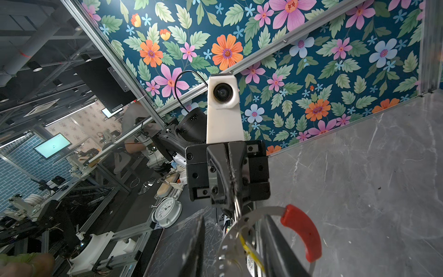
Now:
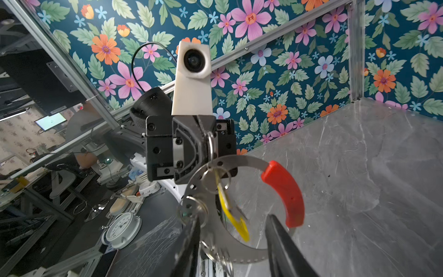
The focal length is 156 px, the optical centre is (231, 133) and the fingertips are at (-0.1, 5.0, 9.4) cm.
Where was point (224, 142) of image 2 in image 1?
[256, 165]
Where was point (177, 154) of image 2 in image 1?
[212, 180]
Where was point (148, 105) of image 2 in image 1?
[189, 125]
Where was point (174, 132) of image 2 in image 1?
[208, 161]
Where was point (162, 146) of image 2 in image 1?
[199, 171]
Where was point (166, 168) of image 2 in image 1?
[204, 190]
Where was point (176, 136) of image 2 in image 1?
[210, 165]
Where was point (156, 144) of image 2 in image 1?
[195, 170]
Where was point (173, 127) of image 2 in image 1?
[207, 156]
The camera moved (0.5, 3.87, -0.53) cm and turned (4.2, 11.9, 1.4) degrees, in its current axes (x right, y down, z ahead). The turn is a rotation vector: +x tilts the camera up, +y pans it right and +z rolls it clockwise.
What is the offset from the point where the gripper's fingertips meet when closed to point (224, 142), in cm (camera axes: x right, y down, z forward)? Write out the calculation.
Same point in image 1: (256, 165)
Lens distortion: small
Corrected for the turn = (256, 165) rotated by (-4.2, -11.9, -1.4) degrees = (224, 176)
Disparity in y = 176 − 142 = 34 px
Pixels from centre = 176 − 133 = 43 px
Depth = (focal length × move down − pixels from centre × move ahead) ÷ disparity = (156 × 3.87 − 43 × (-0.53)) ÷ 34 = (603.72 − (-22.79)) ÷ 34 = 626.51 ÷ 34 = 18.4 cm
Right of the camera = (x − centre x) × depth ÷ focal length = (224 − 231) × 18.4 ÷ 156 = -0.8 cm
Down from the camera = (y − centre y) × depth ÷ focal length = (142 − 133) × 18.4 ÷ 156 = 1.1 cm
Offset = (right, down, depth) − fingertips = (-0.8, 1.1, 18.4) − (-0.1, 5.0, 9.4) = (-0.7, -3.9, 9.0) cm
Would closing now pinch that exact spot? no
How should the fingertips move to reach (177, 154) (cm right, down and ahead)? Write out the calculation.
Same point in image 1: (212, 180)
Lens distortion: small
Corrected for the turn = (212, 180) rotated by (-4.2, -11.9, -1.4) degrees = (178, 196)
Disparity in y = 196 − 154 = 42 px
Pixels from centre = 196 − 133 = 63 px
Depth = (focal length × move down − pixels from centre × move ahead) ÷ disparity = (156 × 3.87 − 63 × (-0.53)) ÷ 42 = (603.72 − (-33.39)) ÷ 42 = 637.11 ÷ 42 = 15.2 cm
Right of the camera ≈ -5.3 cm
Down from the camera ≈ 1.9 cm
Offset = (right, down, depth) − fingertips = (-5.3, 1.9, 15.2) − (-0.1, 5.0, 9.4) = (-5.2, -3.1, 5.8) cm
Would closing now pinch that exact spot? no
